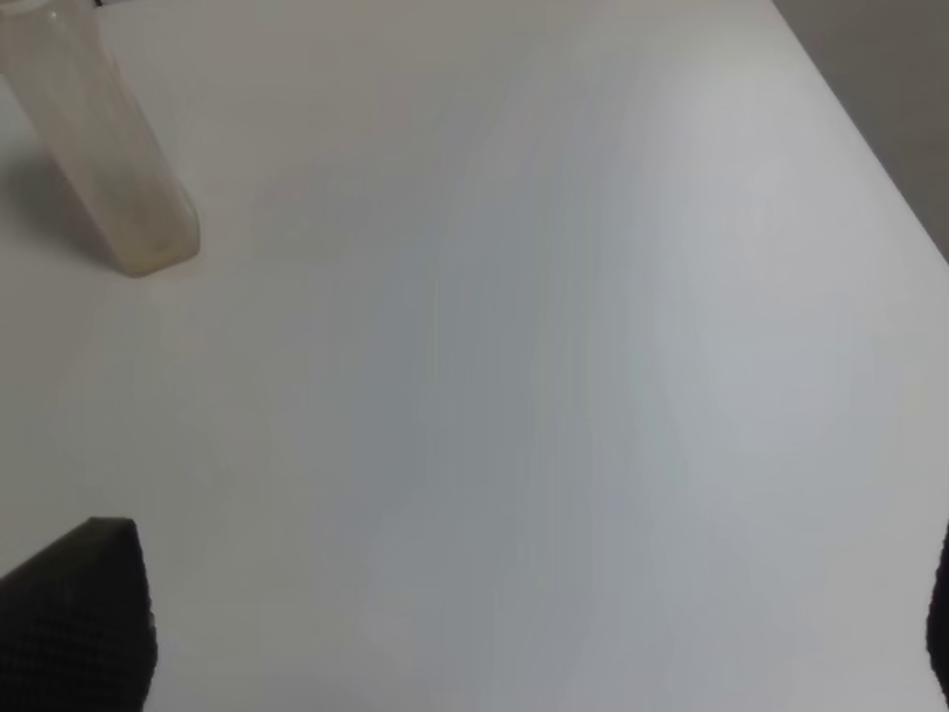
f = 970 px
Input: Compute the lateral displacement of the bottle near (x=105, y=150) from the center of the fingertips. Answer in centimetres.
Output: left 18.3 centimetres
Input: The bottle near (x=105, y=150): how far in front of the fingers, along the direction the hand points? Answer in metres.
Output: ~0.339 metres
